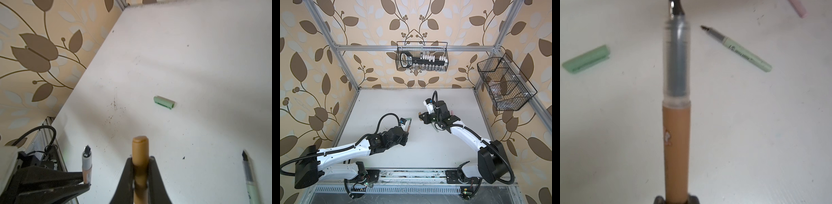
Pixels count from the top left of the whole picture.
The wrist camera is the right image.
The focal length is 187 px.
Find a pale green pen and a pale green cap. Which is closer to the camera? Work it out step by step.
Pale green pen: pixel (743, 52), depth ~ 28.4 cm
Pale green cap: pixel (586, 58), depth ~ 24.0 cm
Compare the depths: 24.0 < 28.4
Answer: pale green cap
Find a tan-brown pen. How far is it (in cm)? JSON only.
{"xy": [676, 137], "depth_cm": 7.4}
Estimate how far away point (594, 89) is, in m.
0.24
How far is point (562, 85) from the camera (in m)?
0.23
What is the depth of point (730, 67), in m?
0.28
